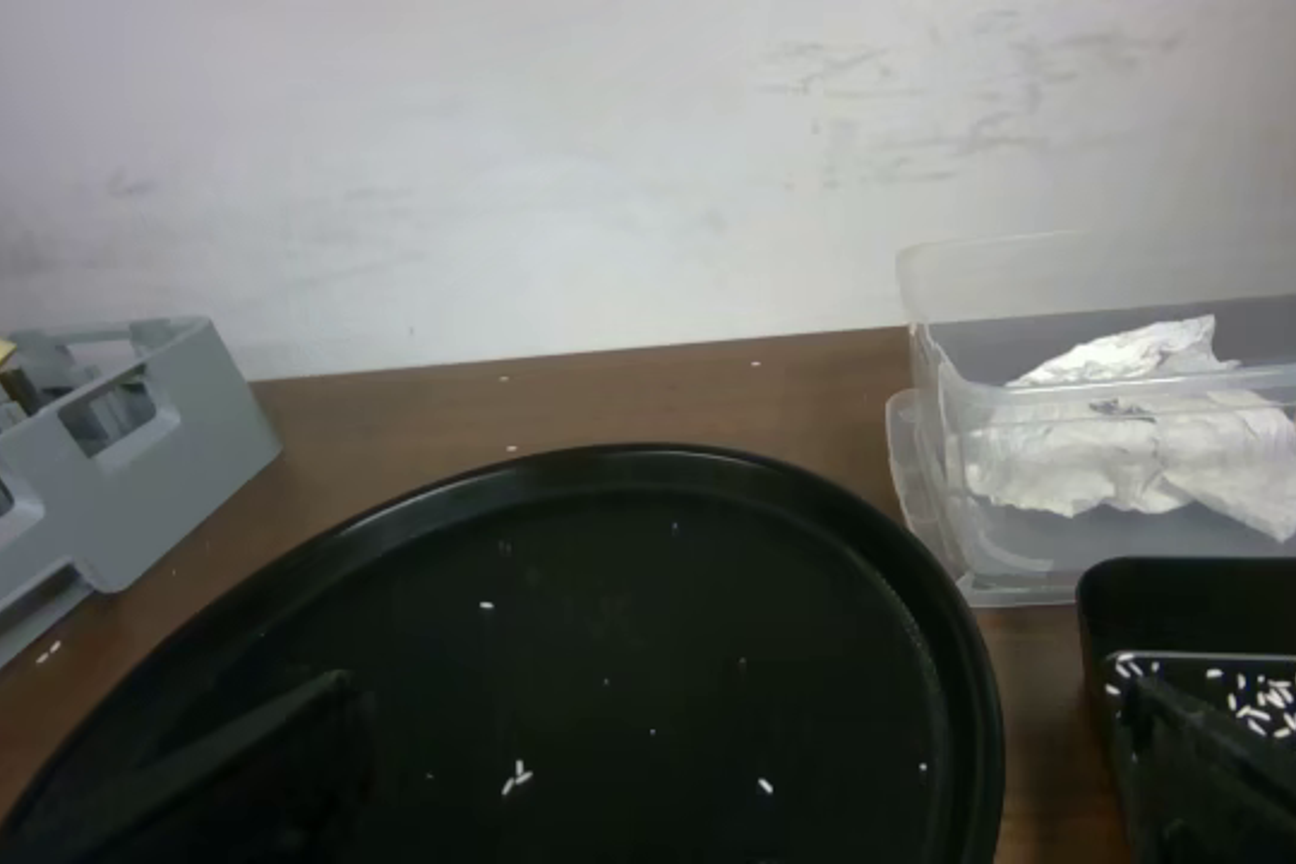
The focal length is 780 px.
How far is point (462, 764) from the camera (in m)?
0.297
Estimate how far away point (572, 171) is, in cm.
57.0
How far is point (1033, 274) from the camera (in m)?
0.471
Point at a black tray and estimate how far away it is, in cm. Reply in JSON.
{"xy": [642, 620], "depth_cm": 35.5}
